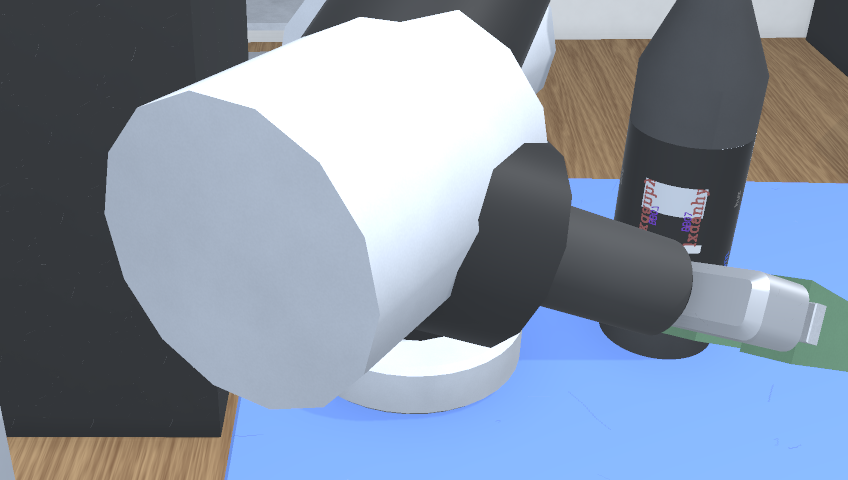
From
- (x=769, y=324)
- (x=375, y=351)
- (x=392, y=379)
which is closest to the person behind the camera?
(x=375, y=351)

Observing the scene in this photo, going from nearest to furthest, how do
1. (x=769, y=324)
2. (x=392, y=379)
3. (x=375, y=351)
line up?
(x=375, y=351) → (x=769, y=324) → (x=392, y=379)

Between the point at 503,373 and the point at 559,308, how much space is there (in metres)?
0.232

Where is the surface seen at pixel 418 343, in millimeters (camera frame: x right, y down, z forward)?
(-3, 62, 610)

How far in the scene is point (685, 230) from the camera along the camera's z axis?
2.031 ft

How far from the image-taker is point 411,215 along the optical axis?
0.304m

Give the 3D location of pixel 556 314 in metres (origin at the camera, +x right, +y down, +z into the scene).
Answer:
(0.091, 0.051, 0.707)

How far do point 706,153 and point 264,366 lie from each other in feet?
1.154

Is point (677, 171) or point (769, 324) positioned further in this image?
point (677, 171)

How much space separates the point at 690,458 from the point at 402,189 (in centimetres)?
35.1

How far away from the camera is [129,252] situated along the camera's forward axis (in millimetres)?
343

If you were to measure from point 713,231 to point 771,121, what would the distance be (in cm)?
221.8

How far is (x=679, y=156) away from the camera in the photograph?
0.598 meters

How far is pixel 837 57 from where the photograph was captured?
3.076 metres

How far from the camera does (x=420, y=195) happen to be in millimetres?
308

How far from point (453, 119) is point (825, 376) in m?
0.429

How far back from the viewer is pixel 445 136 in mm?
327

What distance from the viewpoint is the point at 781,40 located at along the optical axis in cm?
329.2

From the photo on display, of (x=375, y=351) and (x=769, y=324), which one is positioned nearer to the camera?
(x=375, y=351)

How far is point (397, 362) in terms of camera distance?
592 mm

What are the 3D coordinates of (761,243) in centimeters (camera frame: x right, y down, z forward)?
(26.6, 0.3, 80.8)
